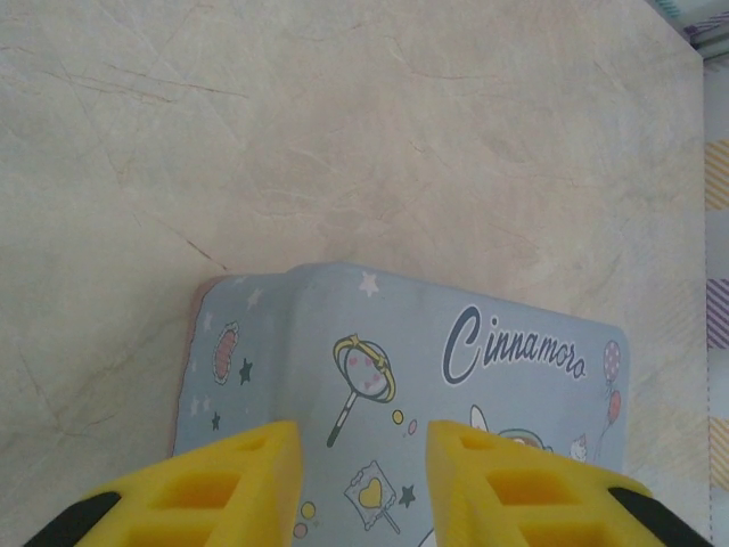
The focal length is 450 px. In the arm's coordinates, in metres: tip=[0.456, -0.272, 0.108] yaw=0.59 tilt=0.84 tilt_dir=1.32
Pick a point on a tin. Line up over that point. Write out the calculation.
Tin: pixel (285, 342)
Where the gripper would land: (338, 436)
Error right in the image ≈ -0.010 m
Error up in the image ≈ 0.021 m
Image right, in the arm's axes = (cos(yaw), sin(yaw)) = (cos(0.59), sin(0.59)) = (0.831, 0.556)
Image up, in the arm's axes = (-sin(yaw), cos(yaw)) = (-0.556, 0.831)
Move = error right * image right + error up * image up = -0.010 * (0.831, 0.556) + 0.021 * (-0.556, 0.831) = (-0.020, 0.012) m
New position = tip + move = (0.456, -0.272) + (-0.020, 0.012) = (0.436, -0.260) m
Distance to move = sqrt((-0.020)^2 + 0.012^2) = 0.023 m
Lined up before the move (within 0.02 m)? 0.023 >= 0.02, so no
